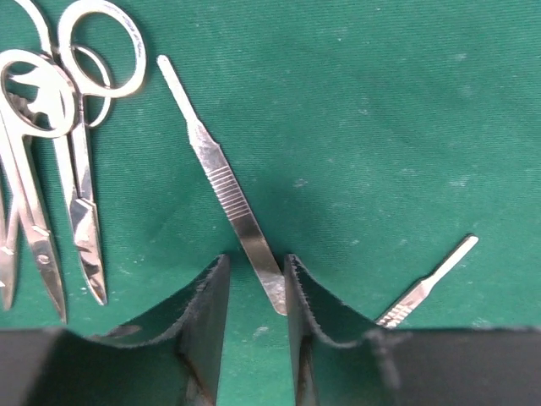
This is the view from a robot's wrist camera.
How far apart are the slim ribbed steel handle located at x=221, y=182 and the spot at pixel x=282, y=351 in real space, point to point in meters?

about 0.101 m

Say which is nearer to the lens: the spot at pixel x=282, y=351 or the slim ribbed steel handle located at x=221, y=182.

the slim ribbed steel handle located at x=221, y=182

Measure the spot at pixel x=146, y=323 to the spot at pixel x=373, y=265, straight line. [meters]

about 0.100 m

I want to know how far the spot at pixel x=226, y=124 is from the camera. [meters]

about 0.117 m

